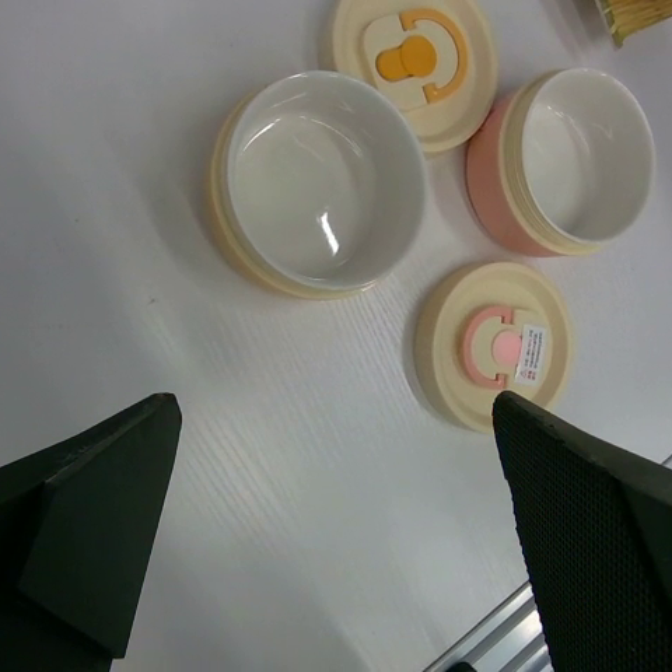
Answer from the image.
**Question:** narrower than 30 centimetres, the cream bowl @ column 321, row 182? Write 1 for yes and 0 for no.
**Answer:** 1

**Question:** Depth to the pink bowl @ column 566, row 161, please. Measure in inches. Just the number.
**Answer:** 15.0

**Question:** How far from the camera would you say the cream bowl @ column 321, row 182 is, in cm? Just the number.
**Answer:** 31.7

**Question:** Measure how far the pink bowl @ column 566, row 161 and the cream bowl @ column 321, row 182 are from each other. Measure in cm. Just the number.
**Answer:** 18.5

